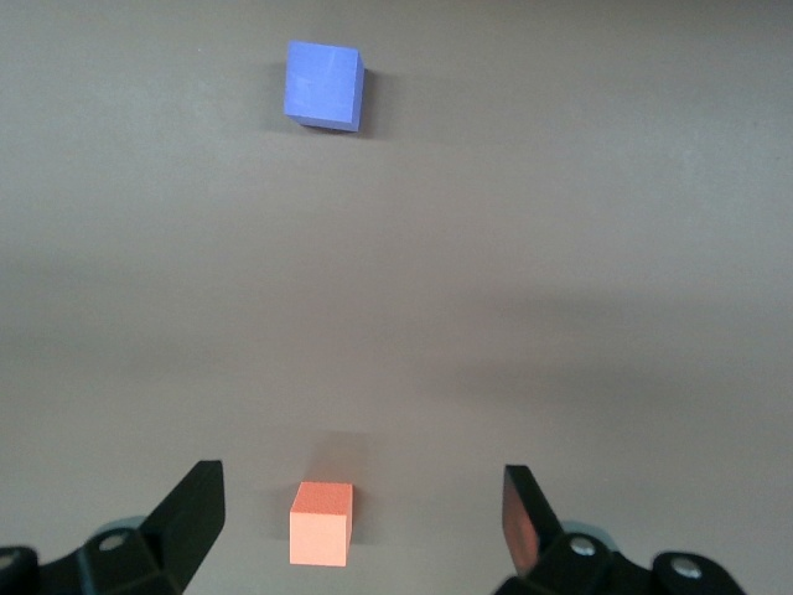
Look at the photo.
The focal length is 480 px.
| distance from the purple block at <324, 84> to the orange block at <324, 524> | 43 centimetres |
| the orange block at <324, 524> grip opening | 7 centimetres |
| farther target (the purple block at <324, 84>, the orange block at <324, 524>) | The orange block |
